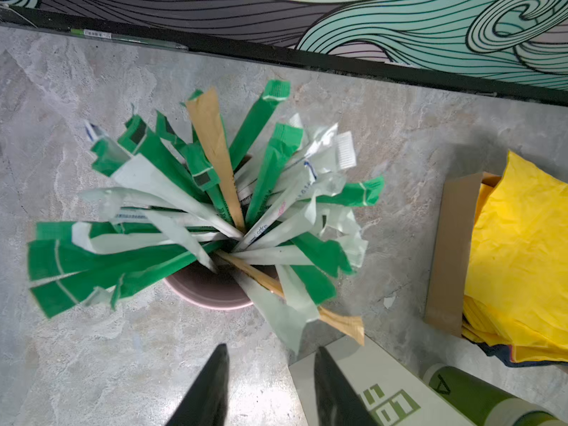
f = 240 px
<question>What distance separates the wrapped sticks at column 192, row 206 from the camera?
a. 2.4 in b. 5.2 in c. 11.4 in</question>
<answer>b. 5.2 in</answer>
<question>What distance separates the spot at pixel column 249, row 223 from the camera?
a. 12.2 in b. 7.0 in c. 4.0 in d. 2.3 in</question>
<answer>b. 7.0 in</answer>
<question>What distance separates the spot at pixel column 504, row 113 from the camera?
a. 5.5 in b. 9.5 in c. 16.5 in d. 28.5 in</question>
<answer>c. 16.5 in</answer>
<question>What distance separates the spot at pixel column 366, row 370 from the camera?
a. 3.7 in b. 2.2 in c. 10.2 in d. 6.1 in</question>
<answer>c. 10.2 in</answer>
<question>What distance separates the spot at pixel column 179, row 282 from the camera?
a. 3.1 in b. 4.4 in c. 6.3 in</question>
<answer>c. 6.3 in</answer>
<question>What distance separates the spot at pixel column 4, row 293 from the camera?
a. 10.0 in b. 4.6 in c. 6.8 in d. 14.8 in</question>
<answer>a. 10.0 in</answer>
